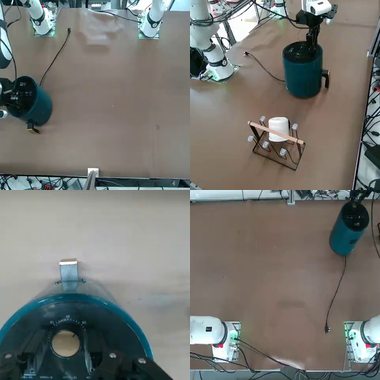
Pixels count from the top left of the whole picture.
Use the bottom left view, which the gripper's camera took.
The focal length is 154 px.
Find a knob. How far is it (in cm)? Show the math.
Pixel: (66, 343)
Endpoints: (65, 357), (67, 319)
Size in the image = sqrt((67 - 65)^2 + (357 - 319)^2) = 38 px
Actual size ≈ 4.1 cm
Distance from the camera = focal length * actual size / size in the image = 154 * 4.1 / 38 = 16.6 cm
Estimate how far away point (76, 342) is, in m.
0.16
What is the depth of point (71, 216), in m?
0.42
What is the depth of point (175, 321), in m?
0.44
